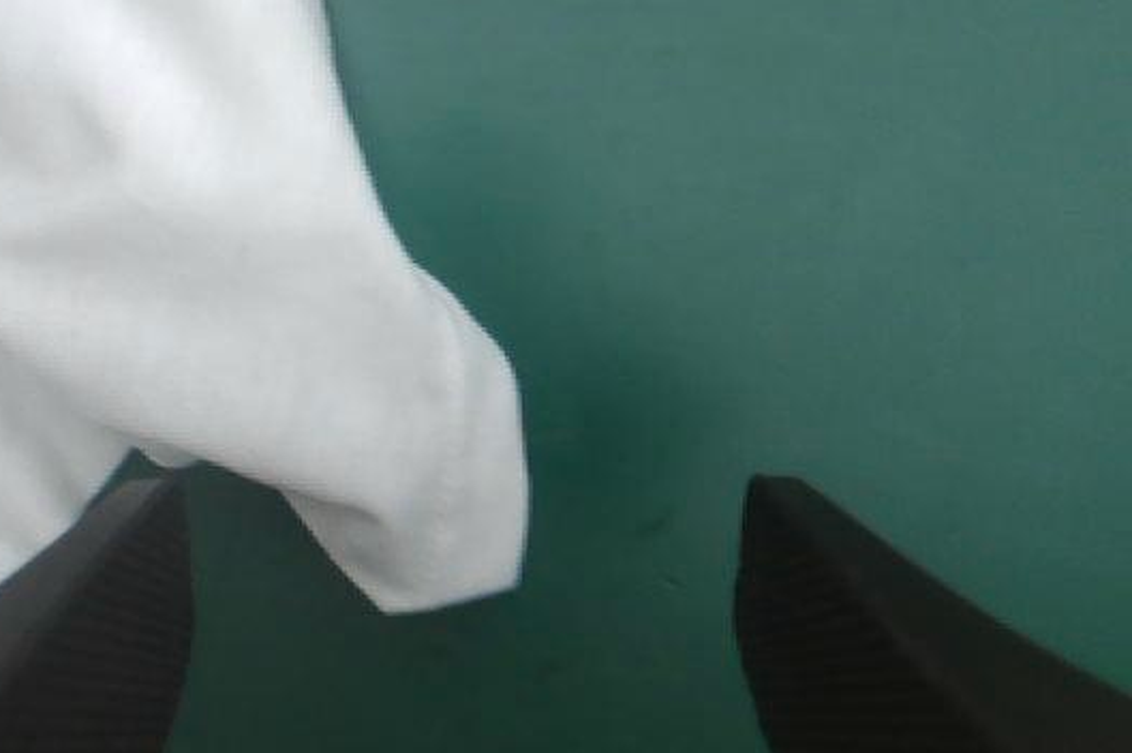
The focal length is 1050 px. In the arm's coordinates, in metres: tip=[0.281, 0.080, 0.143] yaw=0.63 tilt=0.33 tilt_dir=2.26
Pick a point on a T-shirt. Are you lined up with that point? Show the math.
T-shirt: pixel (73, 219)
Spot straight below the gripper: (459, 464)
Error right in the picture ≈ -0.064 m
Error up in the picture ≈ 0.038 m
Picture right, in the arm's axes = (cos(yaw), sin(yaw)) = (cos(0.63), sin(0.63)) = (0.808, 0.589)
Picture up, in the arm's axes = (-sin(yaw), cos(yaw)) = (-0.589, 0.808)
Move = error right × picture right + error up × picture up = -0.064 × (0.808, 0.589) + 0.038 × (-0.589, 0.808) = (-0.074, -0.007) m
Goal = tip + move = (0.281, 0.080) + (-0.074, -0.007) = (0.207, 0.073) m
Distance to move = √((-0.074)² + (-0.007)²) = 0.074 m
Lined up (within 0.02 m)? 0.074 ≥ 0.02, so no
